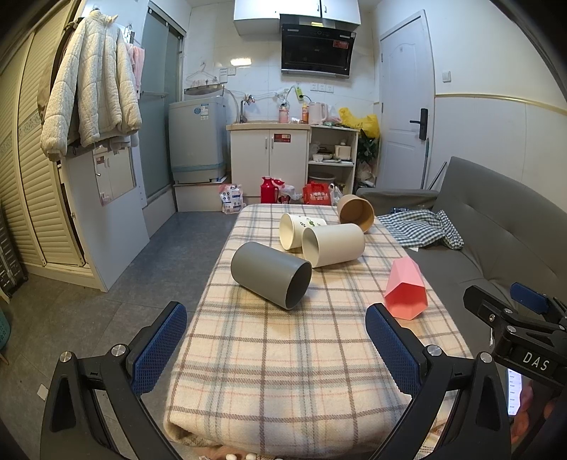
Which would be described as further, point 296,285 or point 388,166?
point 388,166

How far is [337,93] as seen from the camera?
189.5cm

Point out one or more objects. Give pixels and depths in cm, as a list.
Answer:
- plaid blanket [284,354]: 23.0 cm

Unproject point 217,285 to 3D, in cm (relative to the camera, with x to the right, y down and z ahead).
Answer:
(-9.3, 7.0, 33.5)

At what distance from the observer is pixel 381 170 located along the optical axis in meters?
2.00

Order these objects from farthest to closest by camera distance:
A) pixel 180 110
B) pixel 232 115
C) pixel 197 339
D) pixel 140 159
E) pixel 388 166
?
pixel 232 115 → pixel 388 166 → pixel 180 110 → pixel 140 159 → pixel 197 339

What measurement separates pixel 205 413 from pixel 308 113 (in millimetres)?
2260

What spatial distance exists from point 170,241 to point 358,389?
5.278 feet

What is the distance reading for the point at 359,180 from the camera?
2212 mm

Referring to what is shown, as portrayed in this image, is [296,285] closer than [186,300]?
Yes

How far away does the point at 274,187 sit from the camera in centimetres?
168.8

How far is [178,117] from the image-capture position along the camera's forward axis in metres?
1.58

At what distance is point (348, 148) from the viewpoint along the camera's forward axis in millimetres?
1966

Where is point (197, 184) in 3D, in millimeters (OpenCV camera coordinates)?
(-726, -539, 1905)

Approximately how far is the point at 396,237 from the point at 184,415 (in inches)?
38.95

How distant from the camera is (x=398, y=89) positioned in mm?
1407

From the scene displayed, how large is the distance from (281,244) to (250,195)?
168.3 centimetres

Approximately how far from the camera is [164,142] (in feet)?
5.49
